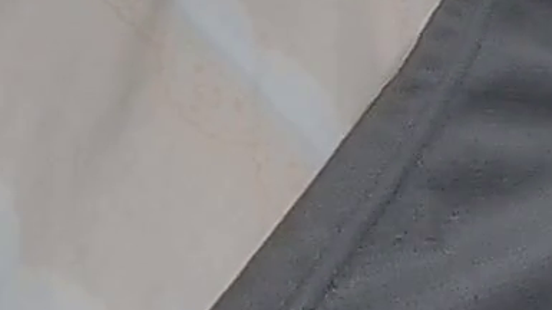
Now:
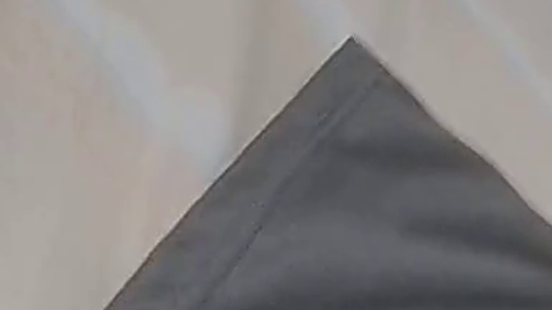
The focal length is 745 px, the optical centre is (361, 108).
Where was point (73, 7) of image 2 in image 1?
out of view
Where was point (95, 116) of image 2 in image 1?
out of view
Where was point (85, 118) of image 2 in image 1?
out of view
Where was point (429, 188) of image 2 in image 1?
out of view
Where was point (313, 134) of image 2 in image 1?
out of view
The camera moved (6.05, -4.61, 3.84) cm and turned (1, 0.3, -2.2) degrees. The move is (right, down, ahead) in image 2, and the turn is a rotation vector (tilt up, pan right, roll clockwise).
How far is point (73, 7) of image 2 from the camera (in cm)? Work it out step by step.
Same point in image 1: out of view, so can't triangulate
Depth ≈ 18.5 cm
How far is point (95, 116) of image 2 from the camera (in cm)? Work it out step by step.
Same point in image 1: out of view, so can't triangulate
Depth ≈ 17.4 cm
